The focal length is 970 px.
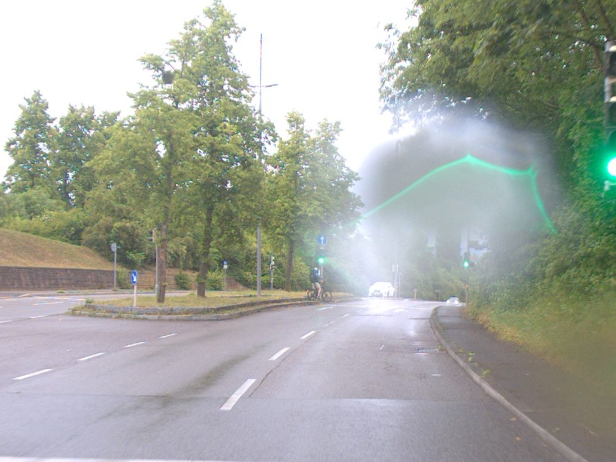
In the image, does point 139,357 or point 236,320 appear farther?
point 236,320

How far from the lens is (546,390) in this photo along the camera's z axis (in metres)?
11.5

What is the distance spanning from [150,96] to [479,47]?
66.9 feet

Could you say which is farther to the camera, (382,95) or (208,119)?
(208,119)

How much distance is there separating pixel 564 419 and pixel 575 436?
2.70 feet

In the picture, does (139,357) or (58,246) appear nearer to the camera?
(139,357)

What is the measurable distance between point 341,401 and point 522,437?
116 inches

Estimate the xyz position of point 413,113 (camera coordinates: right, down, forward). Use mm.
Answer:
(3240, -3432, 29682)

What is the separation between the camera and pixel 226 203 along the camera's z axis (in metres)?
38.0

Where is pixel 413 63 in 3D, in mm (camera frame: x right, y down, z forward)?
(3129, -4732, 28818)

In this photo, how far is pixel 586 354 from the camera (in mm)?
14037

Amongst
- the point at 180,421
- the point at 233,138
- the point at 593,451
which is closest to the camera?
the point at 593,451

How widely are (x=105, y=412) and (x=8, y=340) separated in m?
10.2

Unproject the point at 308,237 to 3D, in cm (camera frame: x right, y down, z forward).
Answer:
(3, 39, 6103)

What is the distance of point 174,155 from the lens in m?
33.1

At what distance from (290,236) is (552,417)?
158 feet

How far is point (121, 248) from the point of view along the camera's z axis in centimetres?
7120

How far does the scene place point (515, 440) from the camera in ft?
29.4

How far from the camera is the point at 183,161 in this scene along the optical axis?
1336 inches

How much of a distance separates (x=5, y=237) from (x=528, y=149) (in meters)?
44.1

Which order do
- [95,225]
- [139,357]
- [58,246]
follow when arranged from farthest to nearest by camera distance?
[95,225] > [58,246] > [139,357]

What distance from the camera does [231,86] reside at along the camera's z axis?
39.1m

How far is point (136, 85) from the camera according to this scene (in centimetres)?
3359
